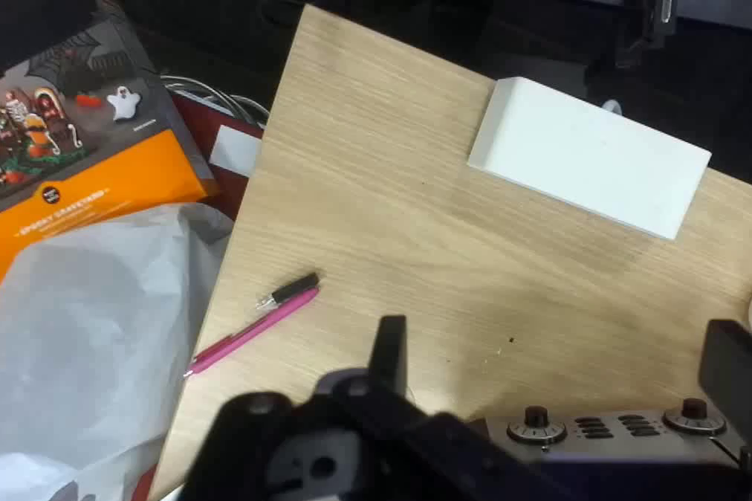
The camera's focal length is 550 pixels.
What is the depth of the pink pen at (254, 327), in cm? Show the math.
True size ≈ 13.9 cm
Endpoints: (187, 371), (316, 287)
Size in pixels = √((316 − 187)² + (371 − 287)²) = 154 px
Depth = focal length × true size ÷ size in pixels = 550 × 13.9 ÷ 154 = 49.6 cm
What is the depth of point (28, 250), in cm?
54.1
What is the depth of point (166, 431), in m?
0.531
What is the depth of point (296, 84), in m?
0.473
